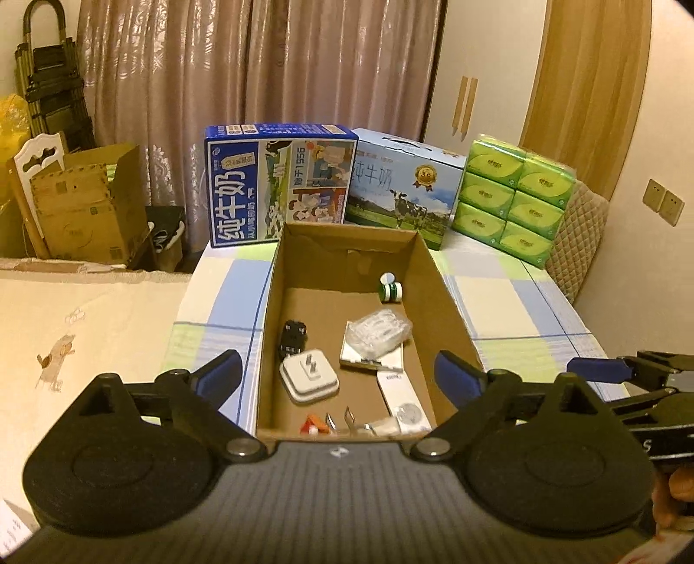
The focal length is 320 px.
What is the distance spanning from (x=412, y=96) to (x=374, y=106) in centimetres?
21.7

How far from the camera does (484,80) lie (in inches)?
34.95

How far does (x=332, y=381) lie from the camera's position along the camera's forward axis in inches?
14.95

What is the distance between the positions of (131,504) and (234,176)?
0.559m

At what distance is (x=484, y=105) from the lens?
91.0cm

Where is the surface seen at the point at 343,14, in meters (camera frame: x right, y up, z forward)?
(0.022, 1.185, 1.121)

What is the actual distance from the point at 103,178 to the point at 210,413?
3.623ft

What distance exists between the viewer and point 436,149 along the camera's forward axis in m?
0.672

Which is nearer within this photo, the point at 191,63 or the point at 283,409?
the point at 283,409

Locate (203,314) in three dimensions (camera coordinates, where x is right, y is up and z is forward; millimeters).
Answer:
(-213, -62, 475)

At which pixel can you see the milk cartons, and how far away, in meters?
[282, 187], 0.582 meters

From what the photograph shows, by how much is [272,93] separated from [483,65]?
92.8cm

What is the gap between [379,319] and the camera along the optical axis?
466mm

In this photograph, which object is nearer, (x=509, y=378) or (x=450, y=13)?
(x=509, y=378)

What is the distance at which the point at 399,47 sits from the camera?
1253mm

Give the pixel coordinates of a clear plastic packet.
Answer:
(381, 332)

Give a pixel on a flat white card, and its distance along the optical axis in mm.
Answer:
(356, 359), 425 mm

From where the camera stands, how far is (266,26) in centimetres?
108.6

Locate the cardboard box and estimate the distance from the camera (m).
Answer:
(451, 313), 0.367 m

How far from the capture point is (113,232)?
93.2 centimetres

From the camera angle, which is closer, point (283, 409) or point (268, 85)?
point (283, 409)
